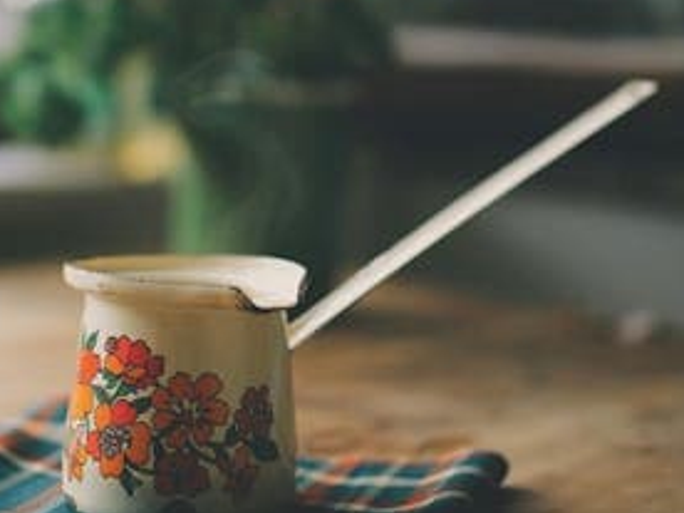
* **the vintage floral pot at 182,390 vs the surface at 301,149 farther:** the surface at 301,149
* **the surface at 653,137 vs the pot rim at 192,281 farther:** the surface at 653,137
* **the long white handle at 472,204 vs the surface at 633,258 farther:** the surface at 633,258
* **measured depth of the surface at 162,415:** 91.3 cm
